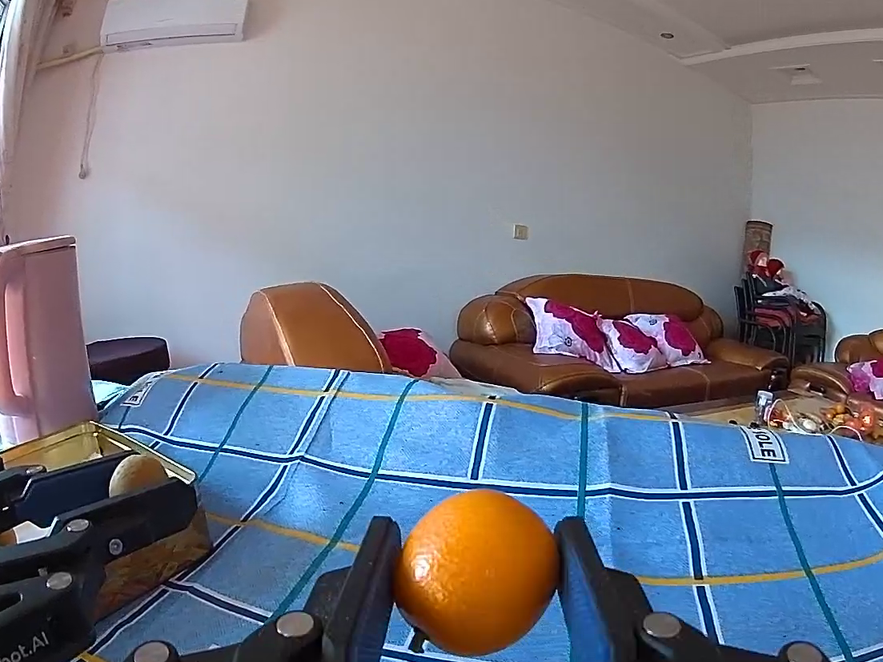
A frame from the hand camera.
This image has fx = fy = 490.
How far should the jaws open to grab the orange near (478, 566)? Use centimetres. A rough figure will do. 3cm or so.
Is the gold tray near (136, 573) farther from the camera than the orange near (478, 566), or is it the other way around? The more distant is the gold tray.
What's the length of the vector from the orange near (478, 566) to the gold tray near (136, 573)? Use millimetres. It comes to 242mm.
